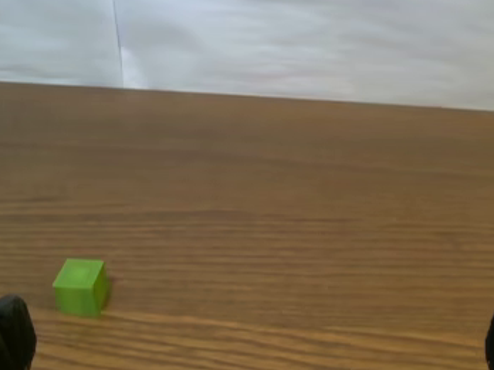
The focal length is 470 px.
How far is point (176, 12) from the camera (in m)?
0.60
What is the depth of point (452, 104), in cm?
64.4
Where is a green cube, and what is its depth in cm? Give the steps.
Position in the image: (83, 285)
Edge pixels: (53, 286), (109, 289)
Size in the image = sqrt((109 - 53)**2 + (289 - 286)**2) = 56 px
Physical size ~ 3.8 cm
Distance from the camera = focal length * physical size / size in the image = 470 * 3.8 / 56 = 31.9 cm
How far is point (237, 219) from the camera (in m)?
0.41
